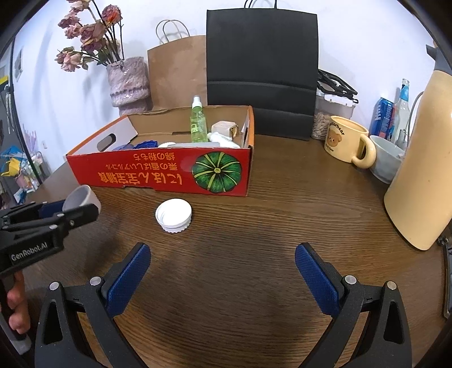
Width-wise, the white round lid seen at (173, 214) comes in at 4.1 cm.
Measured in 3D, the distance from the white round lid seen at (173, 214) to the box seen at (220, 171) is 7.1 cm.
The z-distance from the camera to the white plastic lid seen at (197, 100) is 34.2 cm.
